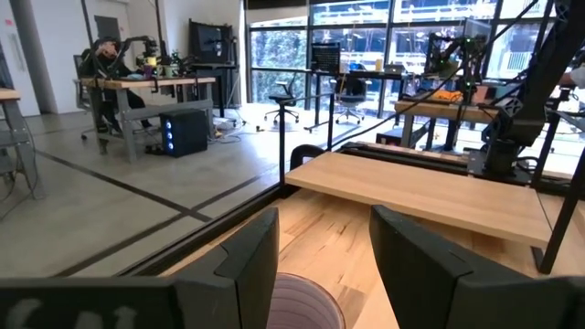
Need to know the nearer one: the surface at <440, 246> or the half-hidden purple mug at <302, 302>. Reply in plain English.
It's the surface at <440, 246>.
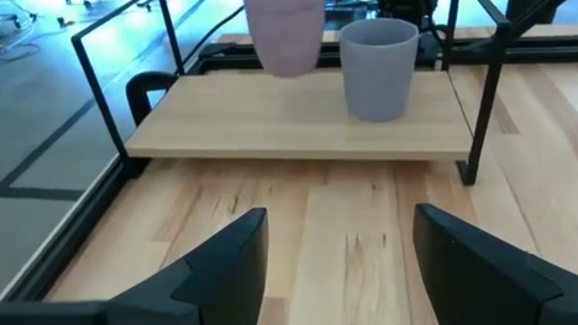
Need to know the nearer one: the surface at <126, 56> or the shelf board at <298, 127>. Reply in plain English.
It's the shelf board at <298, 127>.
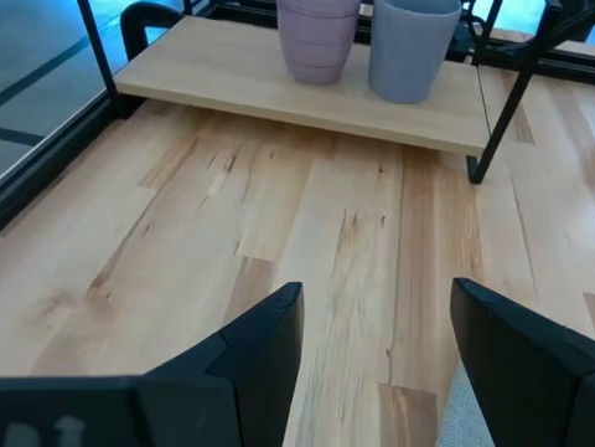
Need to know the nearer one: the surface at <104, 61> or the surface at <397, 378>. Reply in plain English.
It's the surface at <397, 378>.
